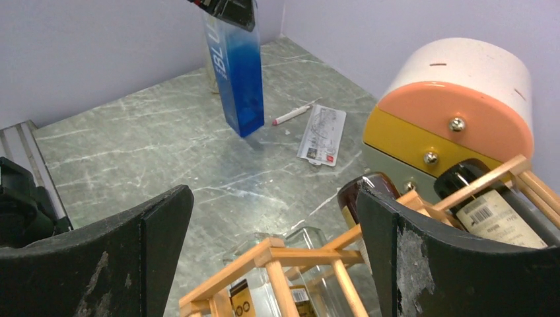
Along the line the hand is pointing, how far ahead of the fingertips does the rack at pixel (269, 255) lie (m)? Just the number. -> 0.006
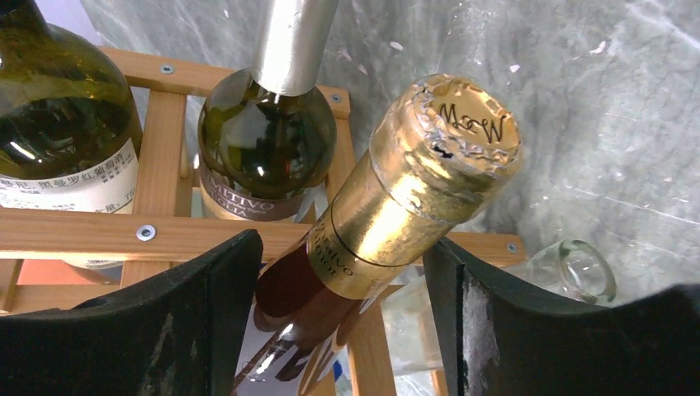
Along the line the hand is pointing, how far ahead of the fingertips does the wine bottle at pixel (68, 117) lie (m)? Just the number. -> 0.037
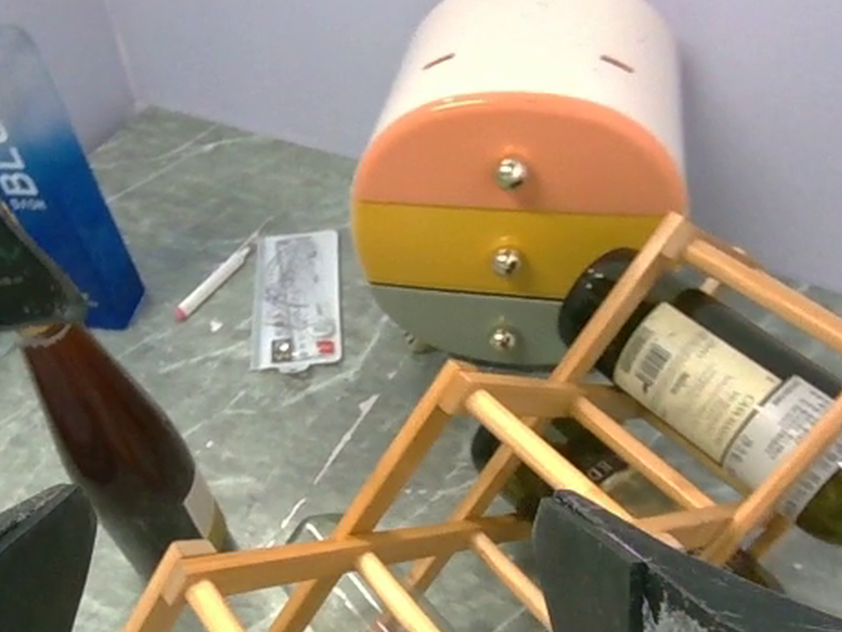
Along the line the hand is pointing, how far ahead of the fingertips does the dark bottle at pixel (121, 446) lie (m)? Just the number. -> 0.193
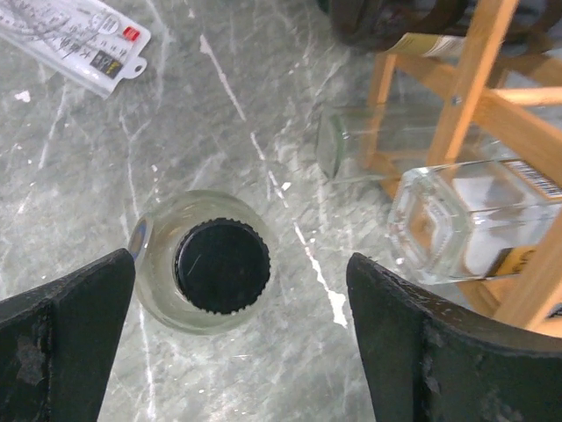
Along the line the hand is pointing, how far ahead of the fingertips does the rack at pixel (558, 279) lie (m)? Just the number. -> 0.015
